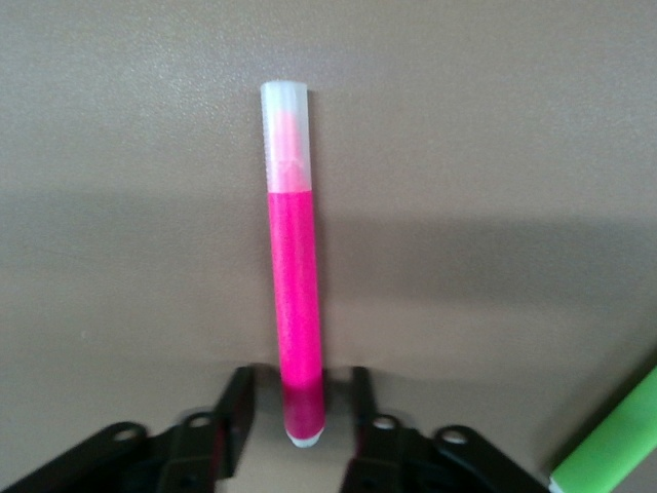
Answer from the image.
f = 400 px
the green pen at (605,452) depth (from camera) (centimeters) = 14.3
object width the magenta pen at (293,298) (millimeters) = 16
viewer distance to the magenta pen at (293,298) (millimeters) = 139
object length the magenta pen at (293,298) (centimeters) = 13.0
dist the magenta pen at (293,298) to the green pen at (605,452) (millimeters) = 126
